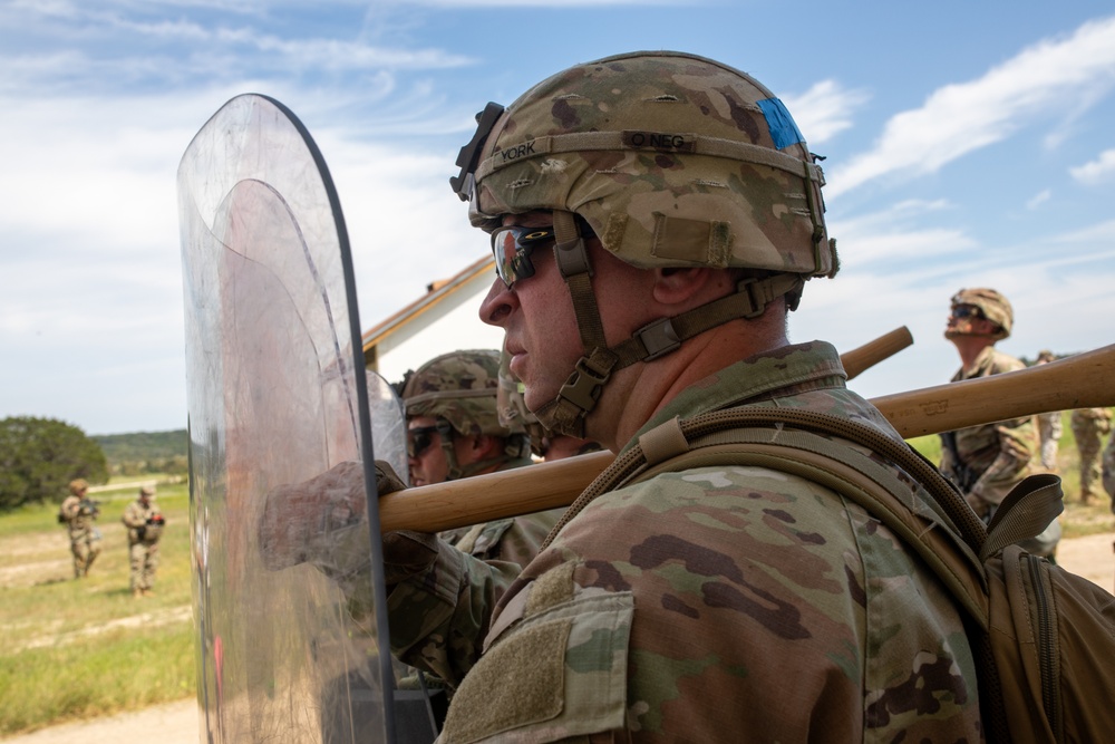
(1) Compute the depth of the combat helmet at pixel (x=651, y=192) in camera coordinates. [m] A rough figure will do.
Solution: Around 1.4 m
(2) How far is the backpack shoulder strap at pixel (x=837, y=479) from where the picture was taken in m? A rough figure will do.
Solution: Around 1.2 m
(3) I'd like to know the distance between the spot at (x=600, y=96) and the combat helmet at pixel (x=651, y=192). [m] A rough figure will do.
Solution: Around 0.1 m
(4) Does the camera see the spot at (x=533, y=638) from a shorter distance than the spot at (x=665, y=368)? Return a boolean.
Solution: True
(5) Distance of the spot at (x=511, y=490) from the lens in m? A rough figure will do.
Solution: Around 1.5 m
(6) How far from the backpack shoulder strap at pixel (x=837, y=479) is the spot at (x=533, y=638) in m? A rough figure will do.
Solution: Around 0.3 m
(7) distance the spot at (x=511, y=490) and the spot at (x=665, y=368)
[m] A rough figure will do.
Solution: Around 0.2 m
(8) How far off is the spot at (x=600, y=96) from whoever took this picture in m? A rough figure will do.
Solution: Around 1.4 m
